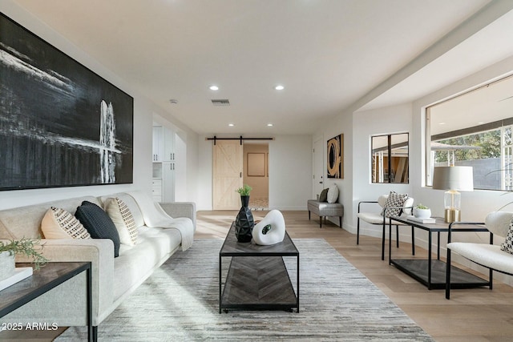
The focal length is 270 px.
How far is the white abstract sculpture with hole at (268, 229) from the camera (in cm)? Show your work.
Endpoints: (271, 210), (271, 245)
True span: about 31.1 cm
Span in the image = 245 - 210 = 35 px
Distance from the camera = focal length * true span / span in the image = 270 * 31.1 / 35 = 239.9 cm
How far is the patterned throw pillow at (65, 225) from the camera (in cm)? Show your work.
Endpoints: (40, 230), (87, 230)
True span: about 33.8 cm
Span in the image = 87 - 40 = 47 px
Distance from the camera = focal length * true span / span in the image = 270 * 33.8 / 47 = 194.2 cm
